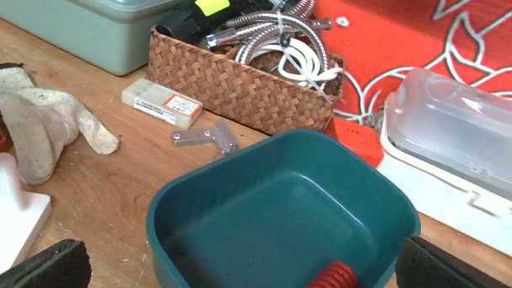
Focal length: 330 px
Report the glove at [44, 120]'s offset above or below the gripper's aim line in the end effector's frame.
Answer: down: 2.0 inches
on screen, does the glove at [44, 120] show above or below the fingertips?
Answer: above
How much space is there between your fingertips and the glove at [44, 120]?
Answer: 11.6 inches
